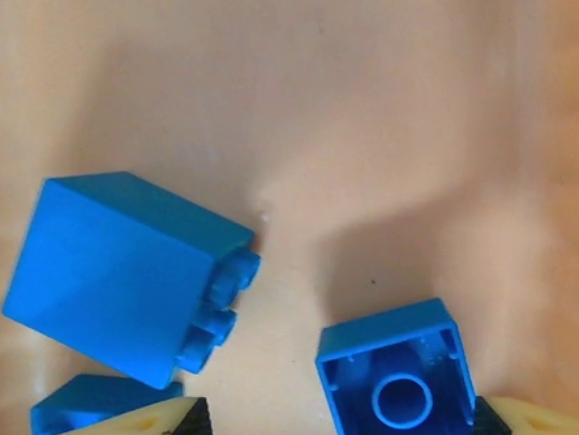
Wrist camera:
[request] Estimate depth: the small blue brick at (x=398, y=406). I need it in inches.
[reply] Around 4.5 in
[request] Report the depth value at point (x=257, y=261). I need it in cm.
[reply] Around 12.7 cm
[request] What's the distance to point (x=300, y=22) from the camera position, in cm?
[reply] Around 12.6 cm
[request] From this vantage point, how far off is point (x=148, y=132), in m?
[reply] Around 0.135 m
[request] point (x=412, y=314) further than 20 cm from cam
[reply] No
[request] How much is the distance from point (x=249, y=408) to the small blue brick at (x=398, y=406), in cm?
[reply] Around 4.6 cm
